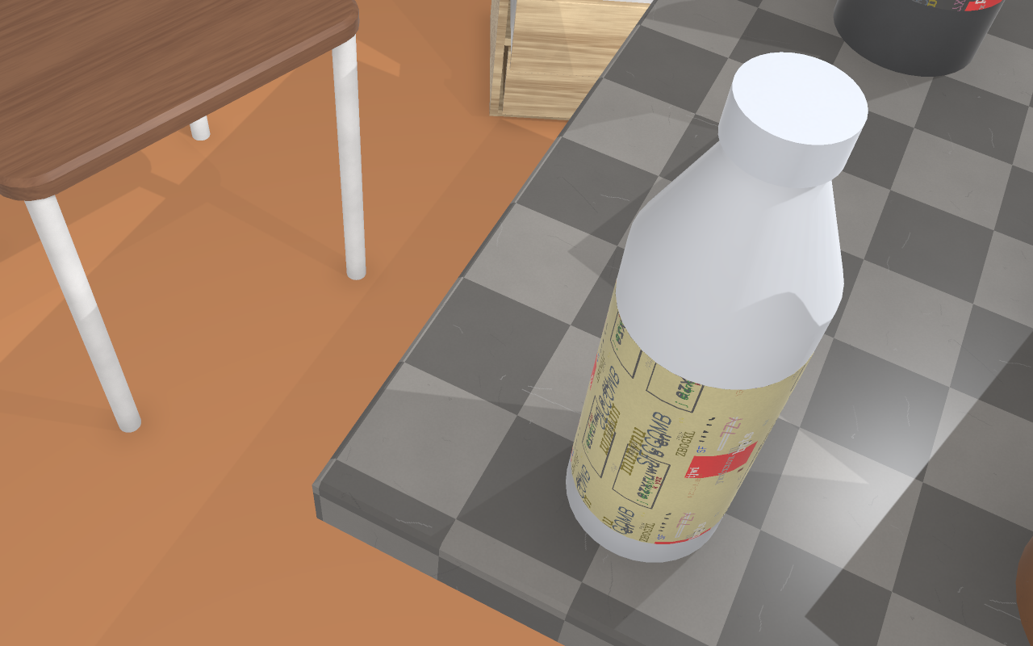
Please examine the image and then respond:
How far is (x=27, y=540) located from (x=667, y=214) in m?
1.200

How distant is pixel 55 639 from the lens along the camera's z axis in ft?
3.866

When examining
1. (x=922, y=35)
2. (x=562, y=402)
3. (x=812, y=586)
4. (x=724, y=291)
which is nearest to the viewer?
(x=724, y=291)

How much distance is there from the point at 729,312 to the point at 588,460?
0.100 meters

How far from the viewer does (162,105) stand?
105.0cm

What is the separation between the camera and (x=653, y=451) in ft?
0.990

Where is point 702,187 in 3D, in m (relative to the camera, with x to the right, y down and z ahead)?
(0.044, -0.032, 0.246)

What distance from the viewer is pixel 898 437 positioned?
39.6cm

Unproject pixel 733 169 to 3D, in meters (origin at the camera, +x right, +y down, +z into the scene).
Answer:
(0.049, -0.035, 0.237)

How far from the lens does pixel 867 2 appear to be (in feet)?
1.693

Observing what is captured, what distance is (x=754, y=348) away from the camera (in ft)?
0.838

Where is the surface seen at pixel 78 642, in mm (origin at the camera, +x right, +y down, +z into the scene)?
(-495, 361, 1179)

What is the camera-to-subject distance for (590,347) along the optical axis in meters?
0.409

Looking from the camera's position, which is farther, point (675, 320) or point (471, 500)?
point (471, 500)

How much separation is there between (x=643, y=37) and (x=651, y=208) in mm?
285

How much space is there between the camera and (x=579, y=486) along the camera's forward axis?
1.152ft

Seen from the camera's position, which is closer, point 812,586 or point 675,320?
point 675,320

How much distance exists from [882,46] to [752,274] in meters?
0.330

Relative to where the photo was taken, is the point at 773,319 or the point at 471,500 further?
the point at 471,500

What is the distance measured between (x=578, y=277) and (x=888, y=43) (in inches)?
8.63

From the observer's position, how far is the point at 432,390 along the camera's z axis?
0.390 m

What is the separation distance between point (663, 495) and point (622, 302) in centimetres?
7.3

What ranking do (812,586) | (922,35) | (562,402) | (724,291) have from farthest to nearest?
1. (922,35)
2. (562,402)
3. (812,586)
4. (724,291)
